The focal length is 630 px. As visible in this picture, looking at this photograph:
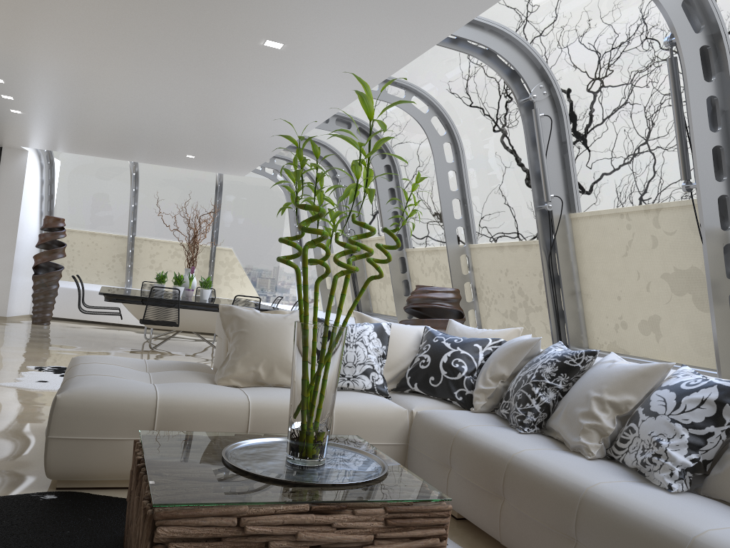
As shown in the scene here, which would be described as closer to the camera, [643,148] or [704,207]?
[704,207]

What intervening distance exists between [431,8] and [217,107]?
136 inches

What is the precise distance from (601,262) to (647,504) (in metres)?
3.06

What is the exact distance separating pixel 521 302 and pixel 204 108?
155 inches

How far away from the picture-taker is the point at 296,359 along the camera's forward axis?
2.33 meters

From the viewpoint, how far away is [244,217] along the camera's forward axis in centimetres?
1233

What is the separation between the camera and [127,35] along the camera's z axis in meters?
4.98

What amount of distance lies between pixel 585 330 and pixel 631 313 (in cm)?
58

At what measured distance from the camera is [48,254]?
10473 millimetres

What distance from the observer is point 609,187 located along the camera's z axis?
480 centimetres

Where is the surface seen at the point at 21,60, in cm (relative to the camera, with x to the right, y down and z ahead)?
(-321, -200, 591)

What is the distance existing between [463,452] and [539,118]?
301 cm

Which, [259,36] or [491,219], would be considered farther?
[491,219]

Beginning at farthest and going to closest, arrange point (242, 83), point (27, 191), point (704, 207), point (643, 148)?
point (27, 191) > point (242, 83) > point (643, 148) > point (704, 207)

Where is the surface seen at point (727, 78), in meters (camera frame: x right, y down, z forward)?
(2.15, -1.16, 3.75)

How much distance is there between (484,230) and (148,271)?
802cm

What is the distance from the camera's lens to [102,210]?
12019mm

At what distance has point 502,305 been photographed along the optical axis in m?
6.29

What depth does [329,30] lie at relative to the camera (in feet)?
14.6

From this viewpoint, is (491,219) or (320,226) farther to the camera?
(320,226)

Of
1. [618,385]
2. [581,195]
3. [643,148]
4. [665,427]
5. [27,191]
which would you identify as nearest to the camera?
[665,427]

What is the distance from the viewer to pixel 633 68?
172 inches

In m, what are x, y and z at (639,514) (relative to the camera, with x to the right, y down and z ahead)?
(0.90, 0.79, 2.09)
